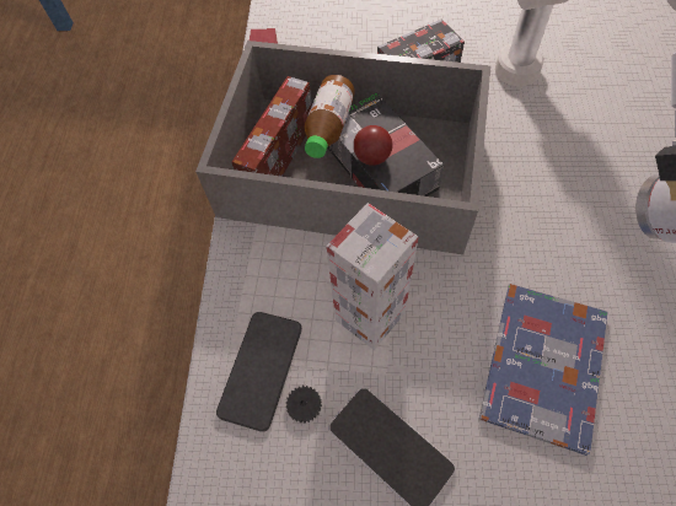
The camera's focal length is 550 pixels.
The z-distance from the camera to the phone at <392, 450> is 676 mm.
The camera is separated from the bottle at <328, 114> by 777 mm.
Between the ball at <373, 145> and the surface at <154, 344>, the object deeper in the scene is the surface at <154, 344>.
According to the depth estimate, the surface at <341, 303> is 689 mm from the camera.
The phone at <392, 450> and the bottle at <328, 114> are 455 mm apart.
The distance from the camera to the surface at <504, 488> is 659 mm.
